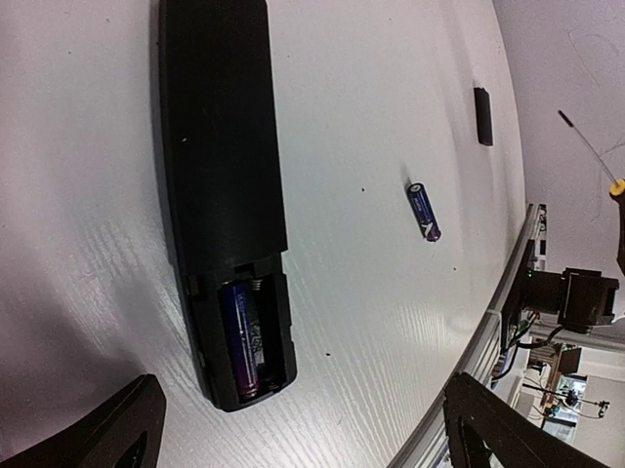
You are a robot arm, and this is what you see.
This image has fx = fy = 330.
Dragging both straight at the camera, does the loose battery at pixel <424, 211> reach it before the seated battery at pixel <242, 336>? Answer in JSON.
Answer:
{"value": "no"}
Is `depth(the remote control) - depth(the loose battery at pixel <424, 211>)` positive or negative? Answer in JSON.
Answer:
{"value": "negative"}
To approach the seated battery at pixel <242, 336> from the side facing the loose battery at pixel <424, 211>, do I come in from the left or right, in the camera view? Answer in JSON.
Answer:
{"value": "right"}
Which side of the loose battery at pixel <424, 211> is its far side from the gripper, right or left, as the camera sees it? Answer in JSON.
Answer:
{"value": "right"}
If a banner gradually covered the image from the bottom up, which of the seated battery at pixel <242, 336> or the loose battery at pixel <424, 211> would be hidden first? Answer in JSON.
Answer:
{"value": "the seated battery"}
